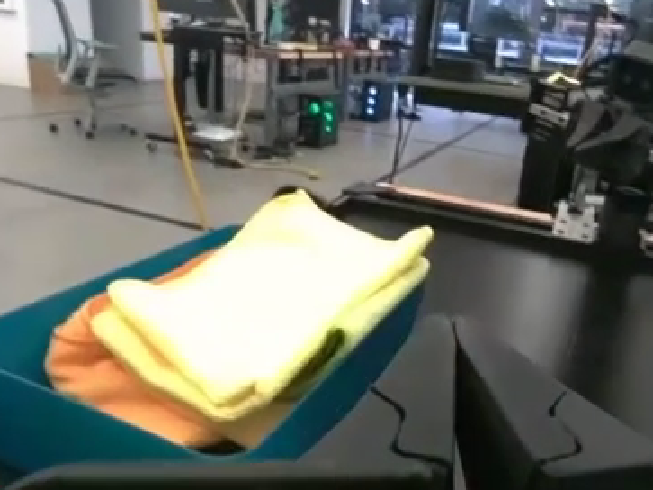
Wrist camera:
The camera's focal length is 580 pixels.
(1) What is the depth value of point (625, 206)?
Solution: 68.1 cm
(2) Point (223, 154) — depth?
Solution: 489.5 cm
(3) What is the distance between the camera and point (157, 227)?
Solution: 327.2 cm
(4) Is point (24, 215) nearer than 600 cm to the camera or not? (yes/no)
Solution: Yes
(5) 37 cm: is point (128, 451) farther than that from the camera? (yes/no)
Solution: No
